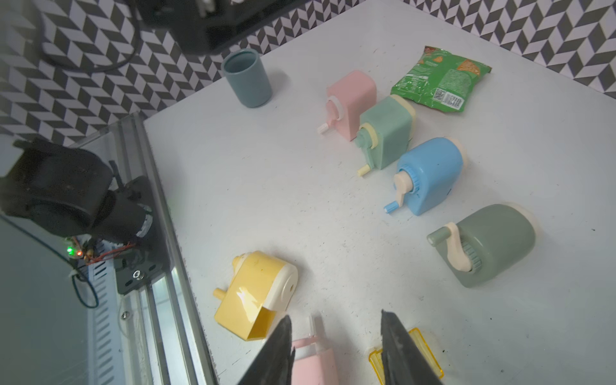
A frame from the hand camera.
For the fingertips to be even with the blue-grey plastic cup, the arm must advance 40.0 centimetres.
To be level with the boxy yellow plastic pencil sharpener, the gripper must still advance 11.0 centimetres.
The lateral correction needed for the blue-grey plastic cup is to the left.
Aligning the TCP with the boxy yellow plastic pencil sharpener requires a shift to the left.
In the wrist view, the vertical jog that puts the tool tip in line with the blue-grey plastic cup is 9.4 centimetres up.
